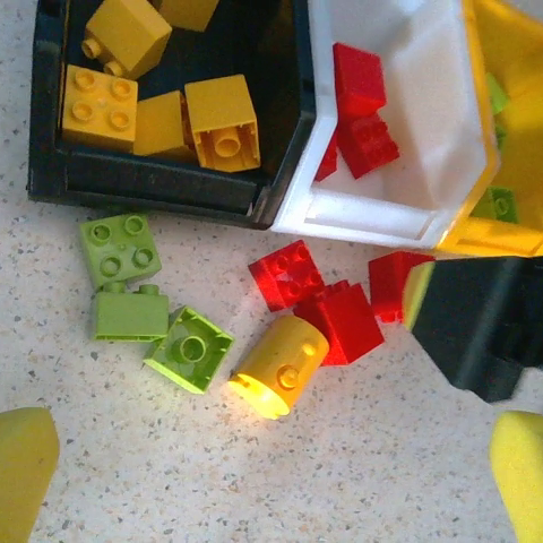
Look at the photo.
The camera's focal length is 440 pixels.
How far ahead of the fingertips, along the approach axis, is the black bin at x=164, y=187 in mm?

About 138 millimeters

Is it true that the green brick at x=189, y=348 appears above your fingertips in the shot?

Yes

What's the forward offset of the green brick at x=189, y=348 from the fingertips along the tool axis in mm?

About 109 millimeters

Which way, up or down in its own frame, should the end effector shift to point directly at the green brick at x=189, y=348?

Down

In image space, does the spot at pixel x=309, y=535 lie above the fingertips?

No

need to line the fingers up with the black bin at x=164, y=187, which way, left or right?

Left

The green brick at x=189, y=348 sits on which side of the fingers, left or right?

Left

